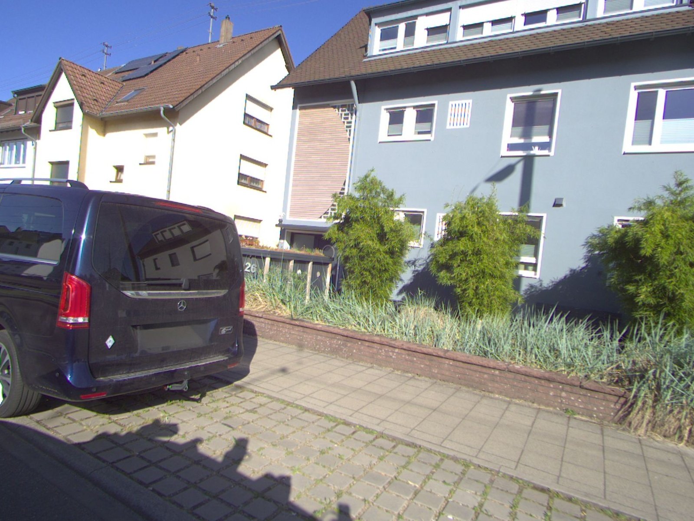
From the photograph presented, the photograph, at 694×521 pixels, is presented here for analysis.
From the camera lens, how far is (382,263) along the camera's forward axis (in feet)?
32.7

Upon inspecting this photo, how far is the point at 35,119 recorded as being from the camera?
20.6m

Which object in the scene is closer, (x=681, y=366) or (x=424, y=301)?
(x=681, y=366)

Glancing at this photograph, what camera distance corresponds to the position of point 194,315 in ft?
12.3

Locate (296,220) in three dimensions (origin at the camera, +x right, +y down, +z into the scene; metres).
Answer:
(-1.66, -1.27, 14.11)

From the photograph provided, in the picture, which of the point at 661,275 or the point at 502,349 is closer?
the point at 502,349

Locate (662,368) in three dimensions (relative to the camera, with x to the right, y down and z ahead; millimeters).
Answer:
(3205, 1058, 4408)

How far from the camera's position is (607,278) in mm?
9767

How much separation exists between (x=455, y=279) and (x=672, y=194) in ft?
13.7

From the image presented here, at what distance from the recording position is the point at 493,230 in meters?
8.93

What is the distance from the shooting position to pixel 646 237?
7.13m

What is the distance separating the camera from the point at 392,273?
10.2 metres

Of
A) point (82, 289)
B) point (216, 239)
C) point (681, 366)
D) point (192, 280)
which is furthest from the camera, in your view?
point (681, 366)

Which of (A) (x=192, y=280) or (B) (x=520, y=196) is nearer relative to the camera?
(A) (x=192, y=280)

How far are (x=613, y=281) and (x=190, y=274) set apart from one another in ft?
24.8

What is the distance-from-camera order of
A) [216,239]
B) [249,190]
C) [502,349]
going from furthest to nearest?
[249,190] > [502,349] > [216,239]

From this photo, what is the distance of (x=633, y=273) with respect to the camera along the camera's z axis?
793 centimetres

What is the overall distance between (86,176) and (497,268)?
18599 mm

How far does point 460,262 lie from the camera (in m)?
9.05

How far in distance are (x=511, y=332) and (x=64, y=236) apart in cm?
496

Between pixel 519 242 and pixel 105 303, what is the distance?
812 cm

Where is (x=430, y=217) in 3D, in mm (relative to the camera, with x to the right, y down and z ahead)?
(2290, -1125, 11869)

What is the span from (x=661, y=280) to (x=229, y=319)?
7249 millimetres
